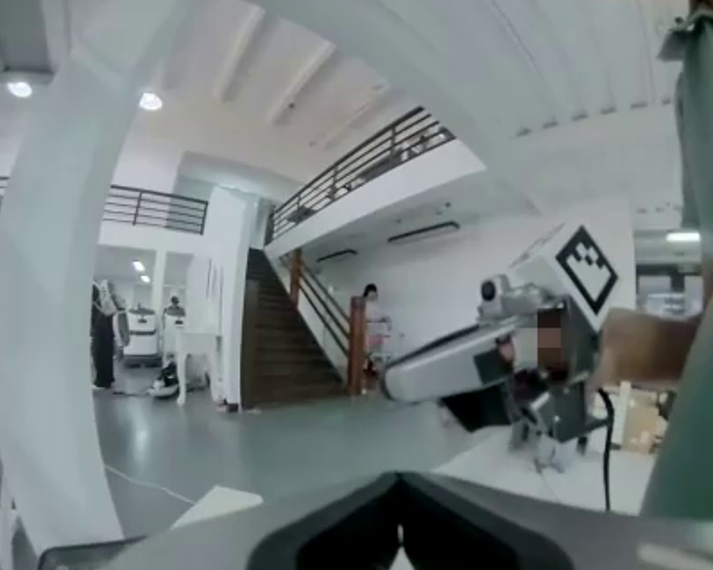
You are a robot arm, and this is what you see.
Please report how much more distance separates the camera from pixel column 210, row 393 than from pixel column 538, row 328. 2.68 metres
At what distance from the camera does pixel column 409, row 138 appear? 3.35 metres
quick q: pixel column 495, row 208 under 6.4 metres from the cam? yes
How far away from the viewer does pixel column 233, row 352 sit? 2.49 metres
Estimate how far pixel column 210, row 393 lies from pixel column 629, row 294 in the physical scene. 4.67 metres
